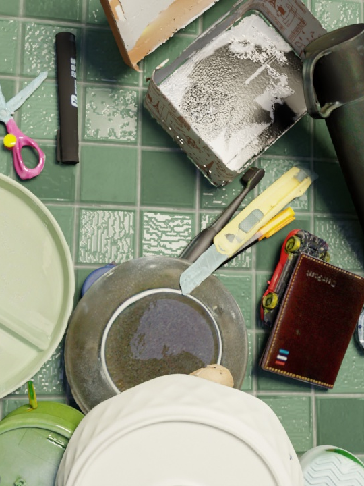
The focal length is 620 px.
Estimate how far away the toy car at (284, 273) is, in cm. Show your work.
Opposite edges: (327, 243), (260, 319)
Physical size: about 10.4 cm
Apparent size = sqrt((327 - 260)^2 + (319 - 243)^2) = 101 px
Depth = focal length * physical size / apparent size = 620 * 10.4 / 101 = 63.8 cm
